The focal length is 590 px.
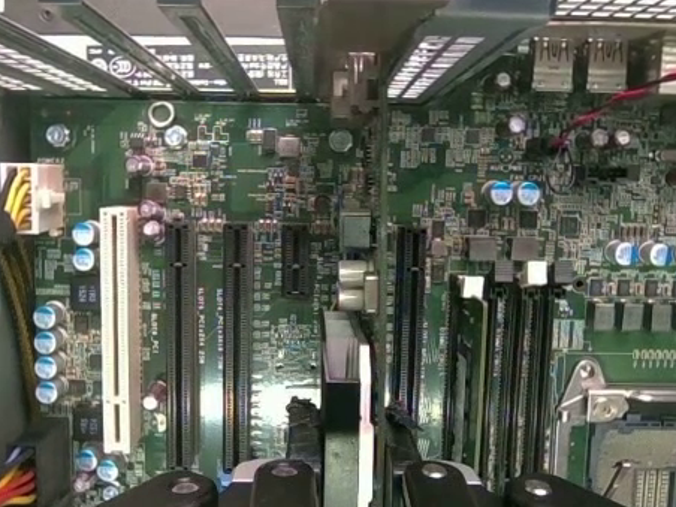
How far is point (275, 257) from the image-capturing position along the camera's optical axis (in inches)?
8.34

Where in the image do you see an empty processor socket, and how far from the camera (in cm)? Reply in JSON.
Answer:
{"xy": [651, 459], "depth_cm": 22.3}

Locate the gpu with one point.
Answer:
[343,392]

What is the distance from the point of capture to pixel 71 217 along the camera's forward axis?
0.207 meters

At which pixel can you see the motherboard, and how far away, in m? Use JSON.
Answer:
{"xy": [260, 175], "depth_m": 0.209}

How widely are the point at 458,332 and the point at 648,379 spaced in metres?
0.074

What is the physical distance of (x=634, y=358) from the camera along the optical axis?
0.722 feet

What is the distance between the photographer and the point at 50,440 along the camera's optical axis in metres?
0.201

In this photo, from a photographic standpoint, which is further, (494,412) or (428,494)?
(494,412)

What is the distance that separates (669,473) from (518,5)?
7.88 inches

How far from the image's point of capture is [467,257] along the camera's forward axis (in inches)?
8.41

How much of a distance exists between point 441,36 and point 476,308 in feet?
0.359

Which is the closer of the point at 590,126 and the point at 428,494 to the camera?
the point at 428,494

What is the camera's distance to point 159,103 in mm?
204

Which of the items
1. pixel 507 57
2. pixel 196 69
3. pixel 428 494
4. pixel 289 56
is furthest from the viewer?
pixel 507 57

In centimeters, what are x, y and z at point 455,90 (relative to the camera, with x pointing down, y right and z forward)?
(-5.7, 4.1, 20.7)

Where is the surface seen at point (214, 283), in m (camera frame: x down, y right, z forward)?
(0.011, -0.045, 0.212)

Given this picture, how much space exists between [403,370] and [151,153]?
119mm

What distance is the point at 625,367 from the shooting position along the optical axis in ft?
0.722

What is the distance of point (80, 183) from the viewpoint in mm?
206
